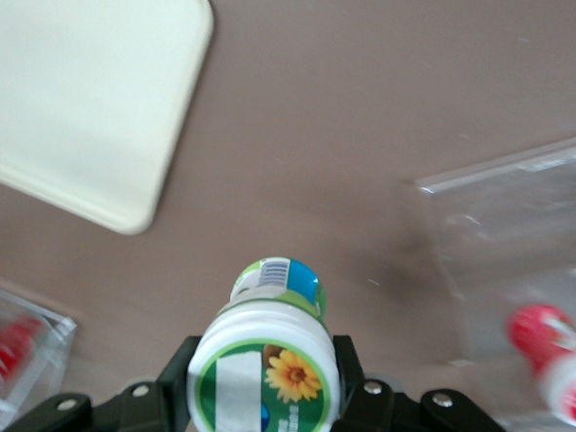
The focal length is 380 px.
Measured from the camera, the green gum at [266, 375] is 12.7 cm away.
From the point at [554, 402] to the green gum at [266, 375] it is 25.0 cm.
The camera is separated from the point at [434, 209] by 39.6 cm.
The point at [563, 216] and the point at [147, 283] sit about 47.2 cm from each other.
The point at [434, 209] and the point at [209, 334] are 32.5 cm apart.
The camera sees the point at [554, 402] at a depth of 26.1 cm.
